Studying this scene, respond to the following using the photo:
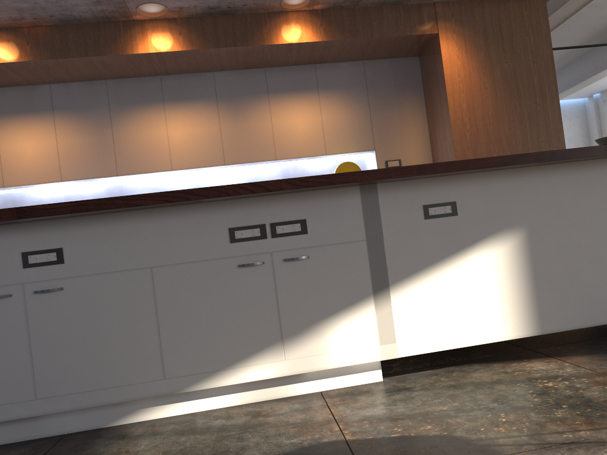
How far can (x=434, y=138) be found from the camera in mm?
5121

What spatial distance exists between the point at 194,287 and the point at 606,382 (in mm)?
1700

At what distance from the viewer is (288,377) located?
7.80ft

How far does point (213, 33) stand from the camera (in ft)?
14.5

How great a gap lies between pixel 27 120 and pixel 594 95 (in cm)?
1465

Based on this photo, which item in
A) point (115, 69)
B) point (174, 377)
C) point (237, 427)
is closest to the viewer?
point (237, 427)

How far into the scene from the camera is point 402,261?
2413 millimetres

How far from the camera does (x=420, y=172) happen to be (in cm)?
232

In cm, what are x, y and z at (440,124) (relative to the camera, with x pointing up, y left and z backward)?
(108, -107, -493)

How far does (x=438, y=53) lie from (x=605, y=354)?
3.24 meters

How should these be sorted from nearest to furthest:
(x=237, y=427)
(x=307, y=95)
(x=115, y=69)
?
(x=237, y=427)
(x=115, y=69)
(x=307, y=95)

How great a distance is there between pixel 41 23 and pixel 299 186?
3.28 meters

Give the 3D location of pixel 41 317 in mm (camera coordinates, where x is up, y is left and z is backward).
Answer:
(-326, 1183, -2183)

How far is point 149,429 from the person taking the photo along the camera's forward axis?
2.14 m

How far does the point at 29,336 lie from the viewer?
218 centimetres

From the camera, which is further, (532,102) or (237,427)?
(532,102)

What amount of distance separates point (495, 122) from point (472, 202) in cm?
259

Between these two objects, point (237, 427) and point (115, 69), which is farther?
point (115, 69)

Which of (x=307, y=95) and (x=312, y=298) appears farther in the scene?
(x=307, y=95)

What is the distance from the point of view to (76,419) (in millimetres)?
2242

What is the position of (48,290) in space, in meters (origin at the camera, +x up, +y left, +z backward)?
(-0.21, 1.15, -2.17)

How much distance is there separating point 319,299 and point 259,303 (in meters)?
0.26

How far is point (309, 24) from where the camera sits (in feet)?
14.9
